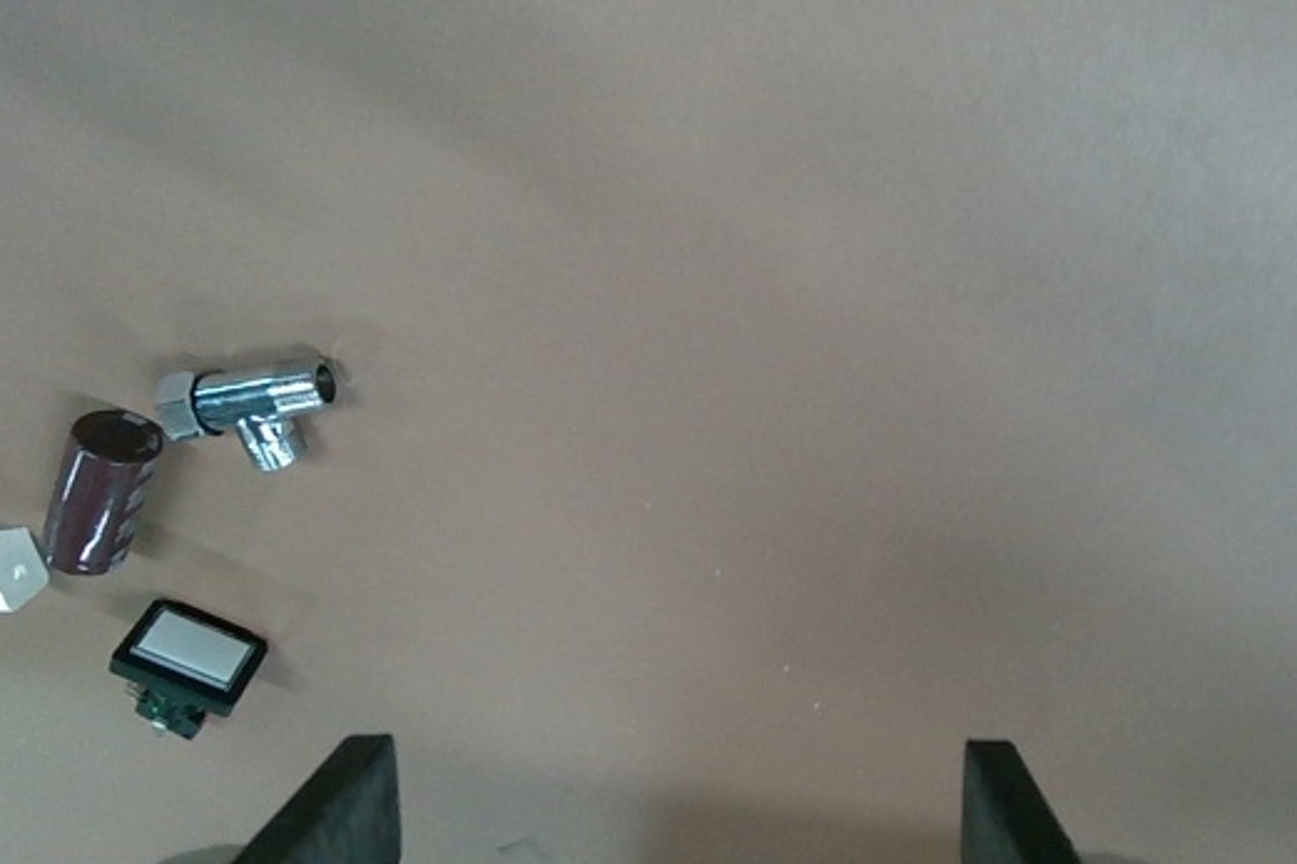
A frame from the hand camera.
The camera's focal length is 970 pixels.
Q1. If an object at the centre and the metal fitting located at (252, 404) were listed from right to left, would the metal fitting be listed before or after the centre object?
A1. after

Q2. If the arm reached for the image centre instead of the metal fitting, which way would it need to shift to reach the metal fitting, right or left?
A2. left

